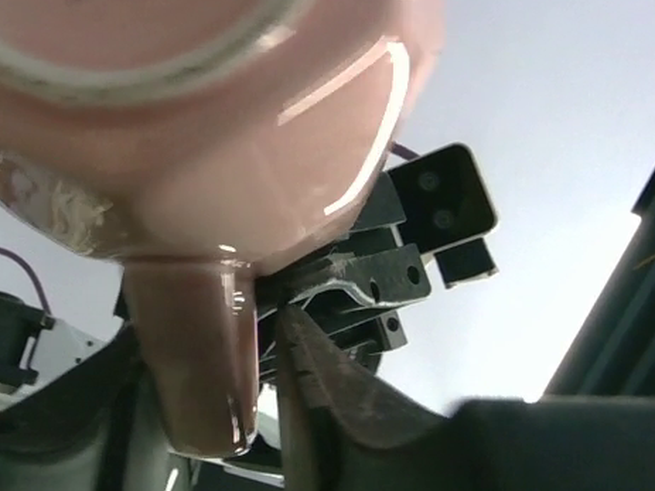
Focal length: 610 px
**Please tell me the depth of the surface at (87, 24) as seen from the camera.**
Estimated at 57 millimetres.

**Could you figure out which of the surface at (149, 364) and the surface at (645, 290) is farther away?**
the surface at (645, 290)

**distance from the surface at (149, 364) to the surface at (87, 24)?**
They're about 58 millimetres apart.

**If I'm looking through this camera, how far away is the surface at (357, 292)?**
Maybe 196 millimetres.

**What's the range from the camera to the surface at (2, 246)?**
The surface at (2, 246) sits about 768 millimetres away.

